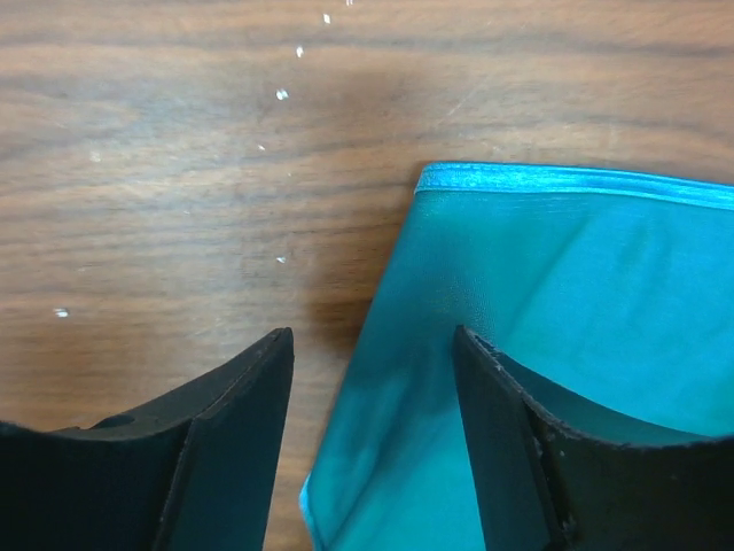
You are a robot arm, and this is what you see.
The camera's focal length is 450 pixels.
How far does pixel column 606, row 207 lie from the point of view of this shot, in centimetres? Approximately 15.4 centimetres
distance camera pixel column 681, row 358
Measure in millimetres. Approximately 171 millimetres
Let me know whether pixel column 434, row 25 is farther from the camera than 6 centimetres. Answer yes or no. Yes
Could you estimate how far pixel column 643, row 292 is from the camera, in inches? Approximately 6.4 inches
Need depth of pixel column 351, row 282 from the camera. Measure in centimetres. Approximately 16.4 centimetres
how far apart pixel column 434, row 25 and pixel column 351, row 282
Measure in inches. Approximately 3.5 inches
